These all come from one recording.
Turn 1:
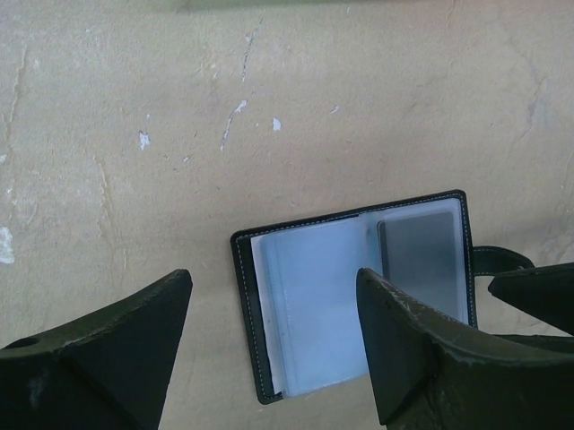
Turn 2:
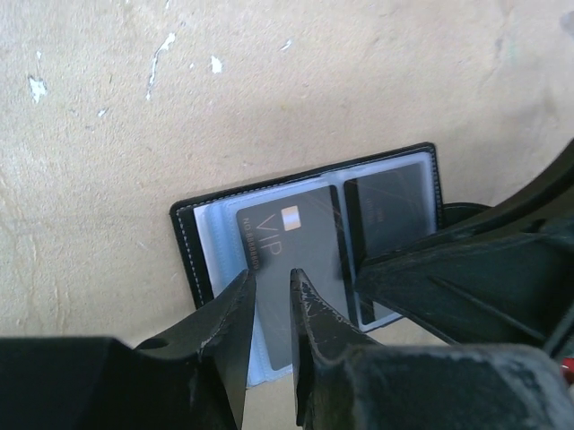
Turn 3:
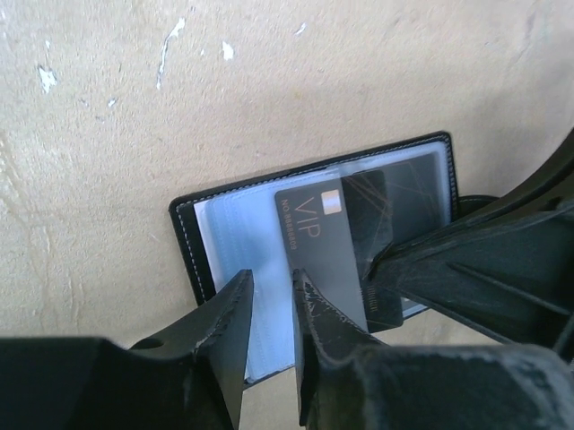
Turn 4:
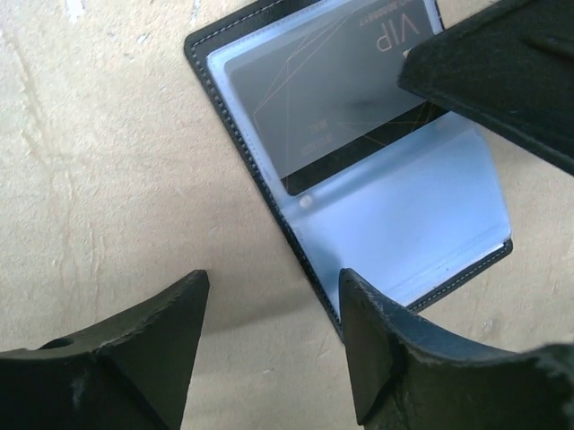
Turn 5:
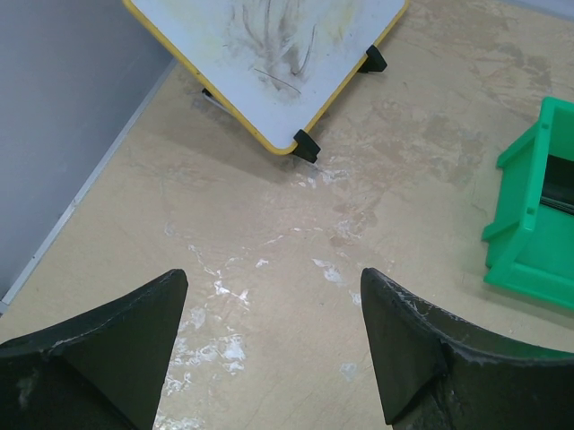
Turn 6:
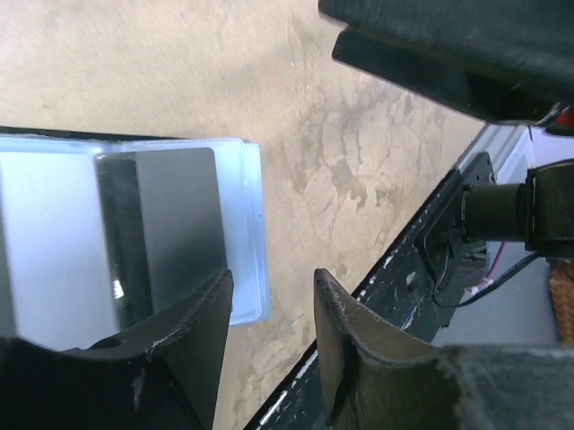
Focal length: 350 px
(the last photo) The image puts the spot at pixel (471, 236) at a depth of 384 mm.
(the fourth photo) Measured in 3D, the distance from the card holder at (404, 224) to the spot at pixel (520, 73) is 86 mm.
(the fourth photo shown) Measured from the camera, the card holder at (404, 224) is 167 mm away.
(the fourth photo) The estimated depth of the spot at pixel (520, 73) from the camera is 92 mm.
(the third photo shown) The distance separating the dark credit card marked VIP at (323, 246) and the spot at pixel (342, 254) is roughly 12 mm.
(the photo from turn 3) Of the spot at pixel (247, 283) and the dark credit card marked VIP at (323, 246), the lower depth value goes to the spot at pixel (247, 283).
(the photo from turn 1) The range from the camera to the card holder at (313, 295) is 200 mm.
